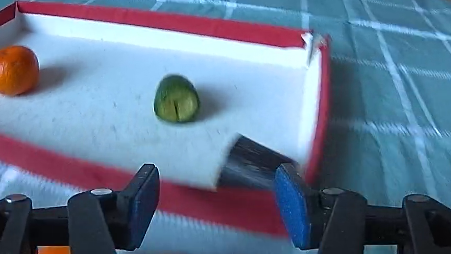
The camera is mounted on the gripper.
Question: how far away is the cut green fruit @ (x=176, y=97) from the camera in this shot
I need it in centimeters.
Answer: 26.5 cm

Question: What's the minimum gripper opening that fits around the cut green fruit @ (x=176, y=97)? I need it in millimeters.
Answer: 30 mm

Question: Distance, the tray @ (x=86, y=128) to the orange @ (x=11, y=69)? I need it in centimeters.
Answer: 8.0 cm

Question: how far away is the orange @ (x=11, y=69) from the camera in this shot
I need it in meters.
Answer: 0.274 m

